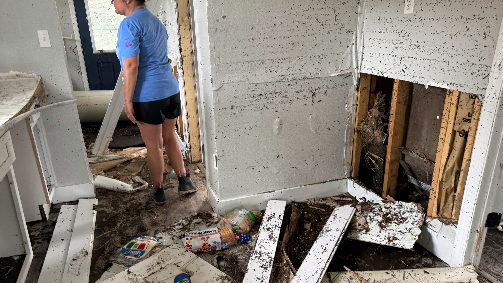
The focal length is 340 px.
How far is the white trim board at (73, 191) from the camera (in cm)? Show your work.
Edge pixels: (53, 196), (94, 189)
Physical span ≈ 32.2 cm
Apparent span = √((94 − 53)² + (196 − 189)²) = 42 px
Depth = focal length × physical span ÷ apparent span = 340 × 32.2 ÷ 42 = 260.7 cm
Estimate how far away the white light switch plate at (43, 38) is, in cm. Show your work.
Edge pixels: (42, 30), (45, 47)
Physical span ≈ 11.3 cm
Apparent span = √((45 − 42)² + (47 − 30)²) = 17 px
Depth = focal length × physical span ÷ apparent span = 340 × 11.3 ÷ 17 = 226.0 cm
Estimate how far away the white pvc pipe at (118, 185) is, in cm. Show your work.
Edge pixels: (94, 180), (136, 189)
Physical span ≈ 35.5 cm
Apparent span = √((136 − 94)² + (189 − 180)²) = 43 px
Depth = focal length × physical span ÷ apparent span = 340 × 35.5 ÷ 43 = 280.7 cm
